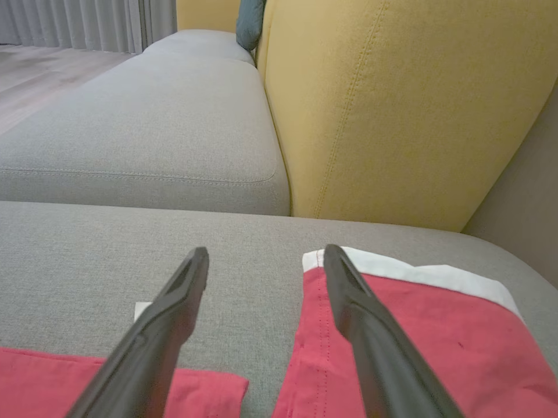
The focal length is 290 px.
Query: Which is more close to camera, the yellow backrest at (401, 105) or point (24, 110)?
Result: yellow backrest at (401, 105)
Query: distance from camera to point (261, 89), in mm? Just the number.
Result: 1005
Query: quick q: point (168, 110) under 400 mm from the cam?
Result: no
Query: depth of point (386, 76)
[mm] Just the number.
Result: 370
Query: ok so point (285, 71) and point (11, 209), which one is further away from the camera in this shot
Result: point (285, 71)
Query: Say how far the yellow backrest at (401, 105) is from point (24, 110). [mm] Just the number.
Result: 1944
